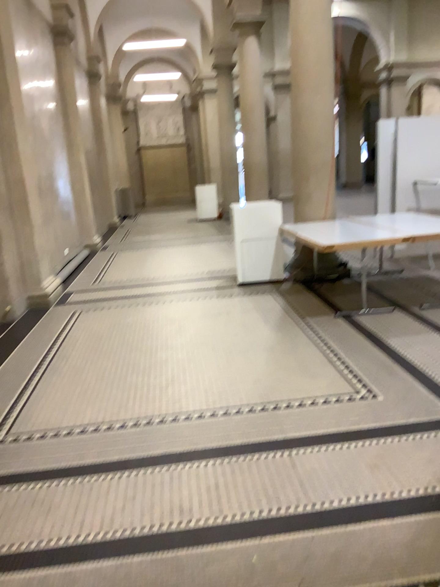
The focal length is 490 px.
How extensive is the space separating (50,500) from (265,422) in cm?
128

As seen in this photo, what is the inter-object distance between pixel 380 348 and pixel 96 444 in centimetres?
239

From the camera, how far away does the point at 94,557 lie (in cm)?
200

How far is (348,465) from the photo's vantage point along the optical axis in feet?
8.22

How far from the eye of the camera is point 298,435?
2.80 meters

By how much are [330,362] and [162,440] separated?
1569mm

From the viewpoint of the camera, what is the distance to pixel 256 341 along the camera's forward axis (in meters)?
4.41

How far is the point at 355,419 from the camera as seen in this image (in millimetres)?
2926

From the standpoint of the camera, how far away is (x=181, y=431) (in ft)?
9.71

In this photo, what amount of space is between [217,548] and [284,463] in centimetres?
67

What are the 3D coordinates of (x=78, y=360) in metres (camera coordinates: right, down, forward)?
(-1.23, 0.63, 4.25)

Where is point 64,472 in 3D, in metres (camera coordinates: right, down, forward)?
(-0.83, 0.99, 2.62)

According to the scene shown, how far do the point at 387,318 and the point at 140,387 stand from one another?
8.27 ft

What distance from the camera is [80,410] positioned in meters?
3.31

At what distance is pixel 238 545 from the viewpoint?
201 centimetres

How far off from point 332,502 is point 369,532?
0.22m

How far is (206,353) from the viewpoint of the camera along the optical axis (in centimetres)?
420

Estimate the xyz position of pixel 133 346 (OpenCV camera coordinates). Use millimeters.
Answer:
(-792, 544, 4492)
